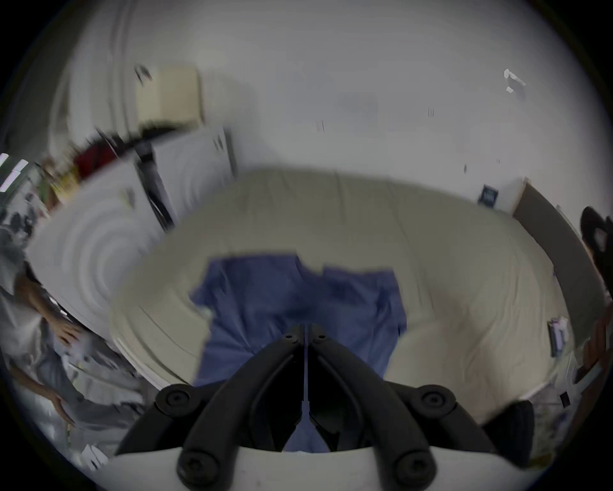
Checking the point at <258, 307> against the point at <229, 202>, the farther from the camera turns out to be the point at <229, 202>.
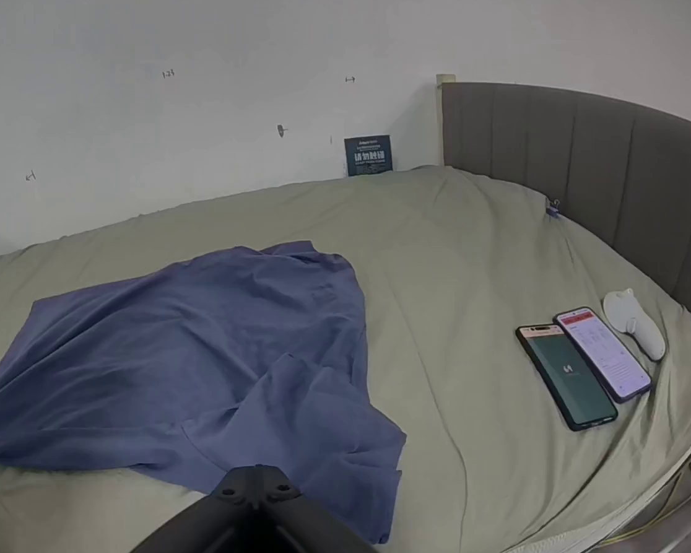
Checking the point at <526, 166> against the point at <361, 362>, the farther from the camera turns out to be the point at <526, 166>.
